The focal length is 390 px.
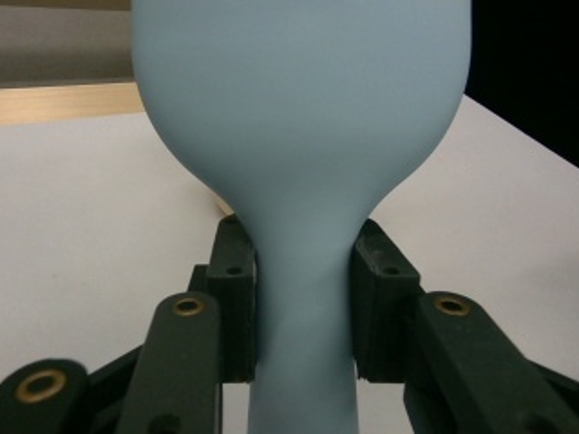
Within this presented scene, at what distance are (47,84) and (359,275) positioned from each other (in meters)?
1.894

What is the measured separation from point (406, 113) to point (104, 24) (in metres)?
2.515

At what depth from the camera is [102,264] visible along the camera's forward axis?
230mm

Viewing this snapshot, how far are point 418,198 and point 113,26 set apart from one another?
2.335 metres

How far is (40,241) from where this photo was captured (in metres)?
0.230

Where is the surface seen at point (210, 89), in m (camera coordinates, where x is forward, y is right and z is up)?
(0.073, -0.015, 0.024)

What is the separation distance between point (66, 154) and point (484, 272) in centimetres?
34.1

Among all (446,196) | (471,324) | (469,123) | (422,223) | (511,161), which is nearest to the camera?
(471,324)

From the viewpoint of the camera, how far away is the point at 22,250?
221 mm

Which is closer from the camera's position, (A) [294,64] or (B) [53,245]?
(A) [294,64]

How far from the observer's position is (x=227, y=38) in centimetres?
6.9

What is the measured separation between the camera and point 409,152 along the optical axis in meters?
0.084

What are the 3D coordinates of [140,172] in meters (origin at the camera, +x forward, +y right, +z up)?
(0.300, -0.118, 0.035)

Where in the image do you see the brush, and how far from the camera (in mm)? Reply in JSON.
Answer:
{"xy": [299, 136], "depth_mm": 76}

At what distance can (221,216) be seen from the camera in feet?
0.946

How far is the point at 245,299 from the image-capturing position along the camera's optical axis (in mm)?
75

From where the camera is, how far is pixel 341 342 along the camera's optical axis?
0.088 meters

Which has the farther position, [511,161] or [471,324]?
[511,161]
